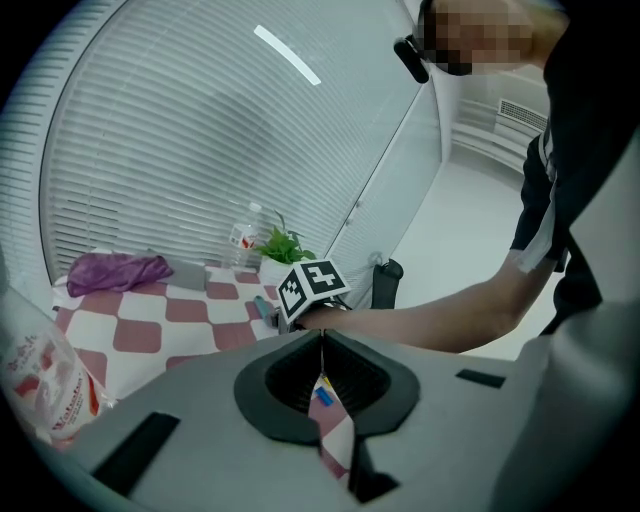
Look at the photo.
How far does point (400, 228) lie from the point of view of this shot?
1.41m
Tell me if point (202, 144) is farther away than point (318, 290). Reply YES or NO.
YES
Estimate how far from the lens point (450, 163) is.
1.36m
